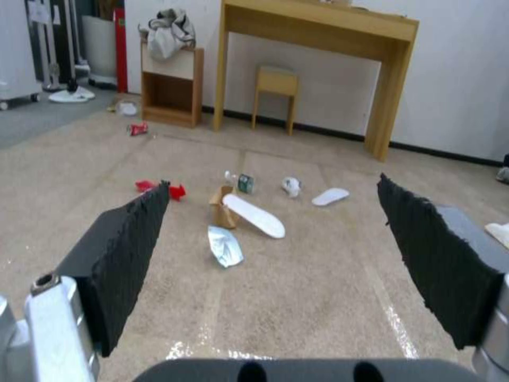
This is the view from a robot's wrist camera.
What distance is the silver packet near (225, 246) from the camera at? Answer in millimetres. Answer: Close to 885 mm.
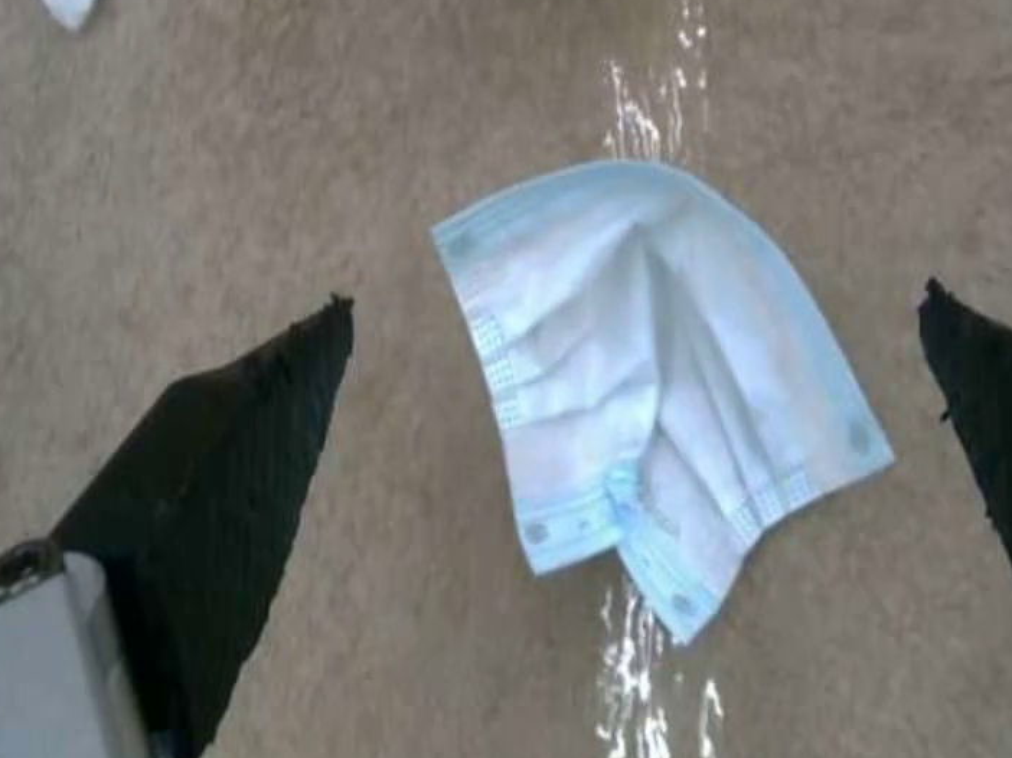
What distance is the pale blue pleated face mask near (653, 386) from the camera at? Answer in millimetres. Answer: Close to 221 mm.
